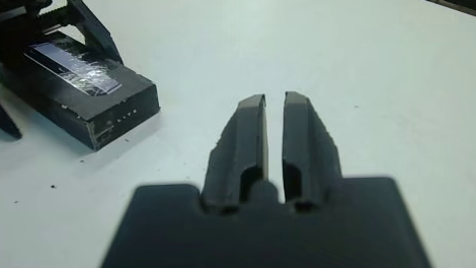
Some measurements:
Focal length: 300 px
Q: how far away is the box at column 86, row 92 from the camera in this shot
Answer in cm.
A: 19.6 cm
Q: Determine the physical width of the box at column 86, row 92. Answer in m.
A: 0.059 m
